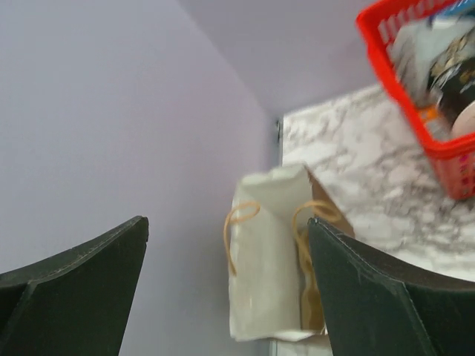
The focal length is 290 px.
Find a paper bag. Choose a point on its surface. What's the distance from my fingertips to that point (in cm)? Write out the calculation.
Where the fingertips would meet: at (226, 218), depth ≈ 14.9 cm
Paper bag: at (272, 288), depth ≈ 41.1 cm
Forward = object depth − fingertip depth = 41.1 − 14.9 = 26.2 cm
Right of the fingertips ≈ 5.4 cm
Down from the fingertips ≈ 13.4 cm
Total distance = √(forward² + right² + down²) = √(26.2² + 5.4² + 13.4²) = 29.9 cm
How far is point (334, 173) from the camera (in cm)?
64.8
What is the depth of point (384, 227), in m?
0.544
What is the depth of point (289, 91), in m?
0.786
